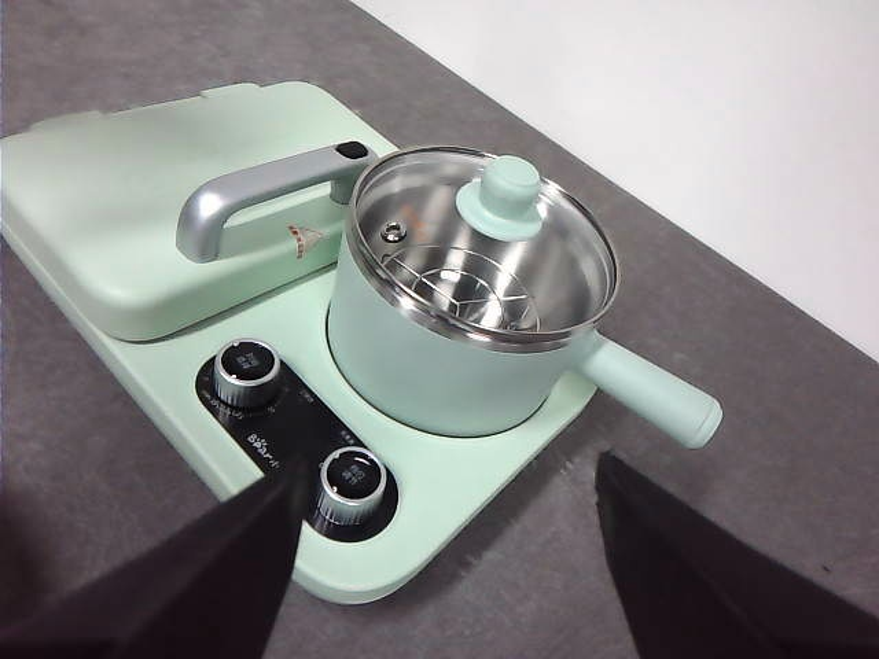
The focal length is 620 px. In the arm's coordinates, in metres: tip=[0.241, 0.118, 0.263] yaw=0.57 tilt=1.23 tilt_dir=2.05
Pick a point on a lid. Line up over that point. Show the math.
Lid: at (501, 275)
Spot straight below the gripper: below the picture
Error right in the picture ≈ 0.062 m
Error up in the picture ≈ 0.236 m
Picture right, in the arm's axes = (cos(yaw), sin(yaw)) = (cos(0.57), sin(0.57)) = (0.842, 0.540)
Picture up, in the arm's axes = (-sin(yaw), cos(yaw)) = (-0.540, 0.842)
Move = error right * picture right + error up * picture up = 0.062 * (0.842, 0.540) + 0.236 * (-0.540, 0.842) = (-0.075, 0.232) m
New position = tip + move = (0.241, 0.118) + (-0.075, 0.232) = (0.166, 0.350) m
Distance to move = sqrt((-0.075)^2 + 0.232^2) = 0.244 m
Lined up already (within 0.02 m)? 0.244 >= 0.02, so no
